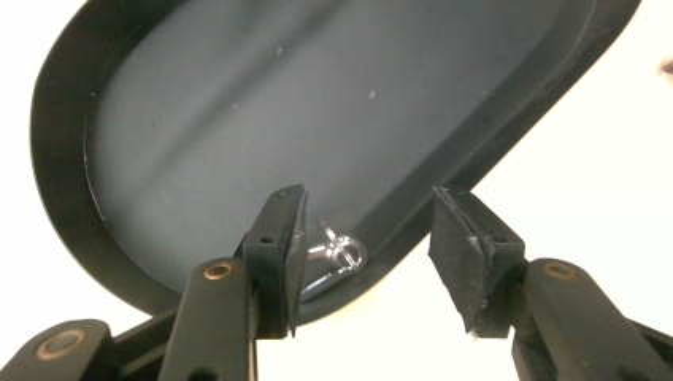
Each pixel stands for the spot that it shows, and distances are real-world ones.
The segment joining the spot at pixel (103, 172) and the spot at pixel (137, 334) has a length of 117 millimeters.
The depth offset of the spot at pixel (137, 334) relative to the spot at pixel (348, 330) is -101 millimeters.
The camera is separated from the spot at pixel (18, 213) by 148 millimeters.
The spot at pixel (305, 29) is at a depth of 165 millimeters.
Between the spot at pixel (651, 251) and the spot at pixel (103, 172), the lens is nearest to the spot at pixel (103, 172).
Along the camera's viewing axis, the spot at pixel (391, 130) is 169 millimeters out.
